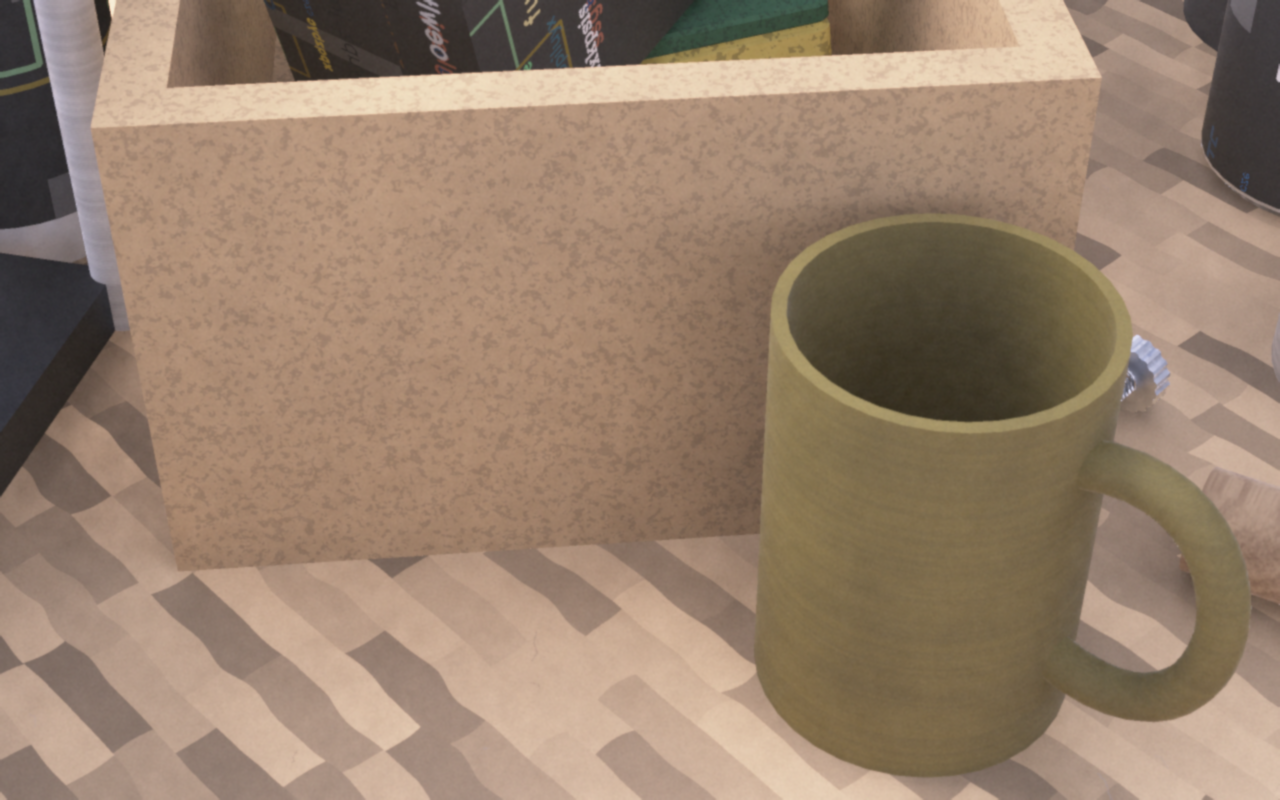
The distance from the camera to the mug at [959, 521] is 39 centimetres.
Relative to the camera, the spot at [1192, 423] sits at a depth of 52 centimetres.
In this image, the depth of the spot at [601, 527] is roughly 49 centimetres.
The real-world distance between the spot at [1192, 423] and the mug at [959, 521] is approximately 16 centimetres.
